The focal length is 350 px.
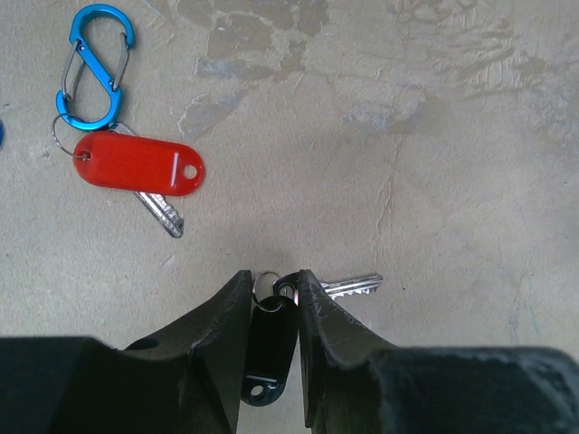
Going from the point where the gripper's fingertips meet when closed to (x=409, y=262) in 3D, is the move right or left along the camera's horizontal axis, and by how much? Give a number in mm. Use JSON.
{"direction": "right", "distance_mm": 65}

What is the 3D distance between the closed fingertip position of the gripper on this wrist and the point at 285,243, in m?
0.018

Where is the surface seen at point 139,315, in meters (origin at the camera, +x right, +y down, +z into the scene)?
(-0.063, 0.039, 0.143)

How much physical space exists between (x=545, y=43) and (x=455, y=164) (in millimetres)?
93

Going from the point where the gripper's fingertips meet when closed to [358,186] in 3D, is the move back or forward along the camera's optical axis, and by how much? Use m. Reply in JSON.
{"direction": "forward", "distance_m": 0.019}

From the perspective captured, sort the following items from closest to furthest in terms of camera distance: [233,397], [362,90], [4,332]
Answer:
[233,397]
[4,332]
[362,90]

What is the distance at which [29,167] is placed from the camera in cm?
13.5

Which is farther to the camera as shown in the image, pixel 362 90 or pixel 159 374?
pixel 362 90

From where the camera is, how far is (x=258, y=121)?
0.157m

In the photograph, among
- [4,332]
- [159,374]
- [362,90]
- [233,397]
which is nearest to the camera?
[159,374]

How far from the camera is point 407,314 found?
172mm

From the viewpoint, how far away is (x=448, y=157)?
0.588 feet

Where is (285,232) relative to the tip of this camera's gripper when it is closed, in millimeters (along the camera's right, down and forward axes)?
(4, -19, 10)

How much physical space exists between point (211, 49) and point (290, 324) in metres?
0.124

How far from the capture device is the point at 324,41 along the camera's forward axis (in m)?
0.165

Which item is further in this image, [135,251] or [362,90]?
[362,90]

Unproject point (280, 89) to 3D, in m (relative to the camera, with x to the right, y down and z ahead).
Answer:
(-0.006, -0.059, 0.159)

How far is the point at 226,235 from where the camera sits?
0.499ft

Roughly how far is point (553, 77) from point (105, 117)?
232mm

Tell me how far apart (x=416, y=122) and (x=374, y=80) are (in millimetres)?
30

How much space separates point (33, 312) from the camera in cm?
13.4

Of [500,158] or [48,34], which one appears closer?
[48,34]

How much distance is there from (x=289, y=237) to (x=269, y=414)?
0.079 m

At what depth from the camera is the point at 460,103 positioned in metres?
0.182

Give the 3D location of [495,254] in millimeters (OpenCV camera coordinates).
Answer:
(107, 18, 185)

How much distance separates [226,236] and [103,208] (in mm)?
50

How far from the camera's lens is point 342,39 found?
16.7 centimetres
